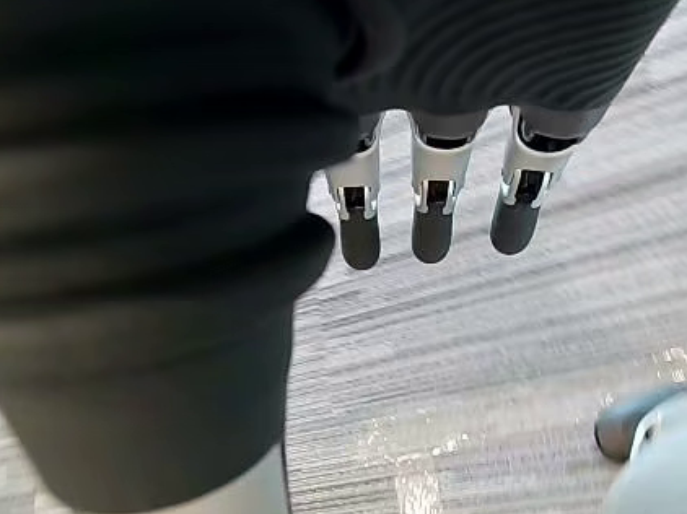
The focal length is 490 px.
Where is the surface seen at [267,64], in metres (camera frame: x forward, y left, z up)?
(0.050, 0.007, 0.018)

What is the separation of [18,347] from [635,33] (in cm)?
9.2

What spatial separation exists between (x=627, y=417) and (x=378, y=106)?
509 millimetres

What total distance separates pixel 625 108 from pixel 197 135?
2.066ft

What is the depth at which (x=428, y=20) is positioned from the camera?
2.68 inches

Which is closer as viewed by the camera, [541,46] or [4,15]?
[4,15]

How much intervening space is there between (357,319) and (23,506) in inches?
27.12

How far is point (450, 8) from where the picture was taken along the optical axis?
2.63 inches

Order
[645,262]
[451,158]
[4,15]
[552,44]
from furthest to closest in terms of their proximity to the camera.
1. [645,262]
2. [451,158]
3. [552,44]
4. [4,15]

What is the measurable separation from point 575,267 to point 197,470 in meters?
0.56

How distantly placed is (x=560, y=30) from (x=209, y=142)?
55mm

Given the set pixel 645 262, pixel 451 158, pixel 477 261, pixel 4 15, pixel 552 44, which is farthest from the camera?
pixel 477 261

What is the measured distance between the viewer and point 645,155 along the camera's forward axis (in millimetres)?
530

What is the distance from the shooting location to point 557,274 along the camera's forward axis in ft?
1.78

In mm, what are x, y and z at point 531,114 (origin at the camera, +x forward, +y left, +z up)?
(117, -45, 34)

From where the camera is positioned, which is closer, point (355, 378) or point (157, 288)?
point (157, 288)

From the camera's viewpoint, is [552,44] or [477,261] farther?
[477,261]

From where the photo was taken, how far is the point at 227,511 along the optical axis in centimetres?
6.1

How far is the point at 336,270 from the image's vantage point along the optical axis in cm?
68.3

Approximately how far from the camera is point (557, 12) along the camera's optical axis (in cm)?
6.8

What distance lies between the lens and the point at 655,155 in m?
0.53

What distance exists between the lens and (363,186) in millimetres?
149

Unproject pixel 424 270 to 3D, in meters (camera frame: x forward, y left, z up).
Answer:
(0.622, -0.104, -0.018)
